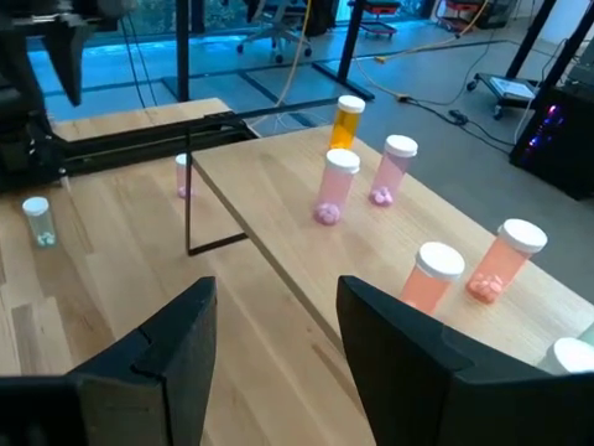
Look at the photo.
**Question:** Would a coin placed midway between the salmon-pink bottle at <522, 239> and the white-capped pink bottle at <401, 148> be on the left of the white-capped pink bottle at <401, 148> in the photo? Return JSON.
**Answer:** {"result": "no"}

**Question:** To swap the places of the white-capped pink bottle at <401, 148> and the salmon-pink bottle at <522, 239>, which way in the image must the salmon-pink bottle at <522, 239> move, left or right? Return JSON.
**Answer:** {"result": "left"}

